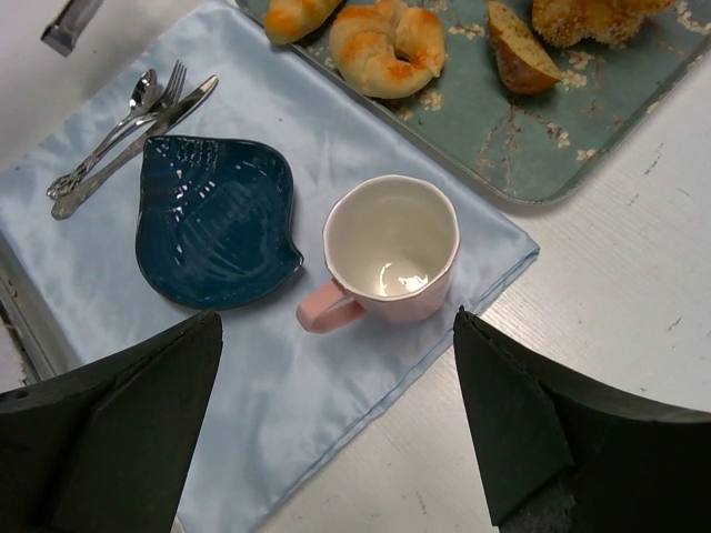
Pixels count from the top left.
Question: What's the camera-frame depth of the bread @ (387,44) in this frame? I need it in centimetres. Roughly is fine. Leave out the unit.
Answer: 39

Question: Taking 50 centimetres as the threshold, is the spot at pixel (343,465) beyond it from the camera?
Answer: No

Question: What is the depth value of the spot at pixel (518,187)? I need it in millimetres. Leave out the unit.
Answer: 371

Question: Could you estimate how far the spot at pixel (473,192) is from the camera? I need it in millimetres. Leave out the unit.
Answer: 373

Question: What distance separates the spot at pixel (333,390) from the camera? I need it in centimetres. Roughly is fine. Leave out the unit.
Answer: 35

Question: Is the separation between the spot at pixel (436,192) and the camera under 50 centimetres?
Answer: Yes

